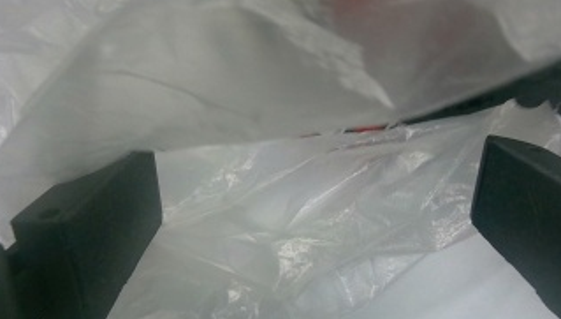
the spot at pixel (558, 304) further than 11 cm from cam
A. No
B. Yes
A
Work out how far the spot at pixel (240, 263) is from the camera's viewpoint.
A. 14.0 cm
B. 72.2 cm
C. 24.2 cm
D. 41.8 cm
A
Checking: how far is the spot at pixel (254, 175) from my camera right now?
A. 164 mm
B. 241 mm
A
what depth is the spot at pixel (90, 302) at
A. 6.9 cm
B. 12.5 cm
A
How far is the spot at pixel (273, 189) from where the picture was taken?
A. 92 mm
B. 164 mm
B
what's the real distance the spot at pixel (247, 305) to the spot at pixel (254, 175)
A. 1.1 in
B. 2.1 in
B
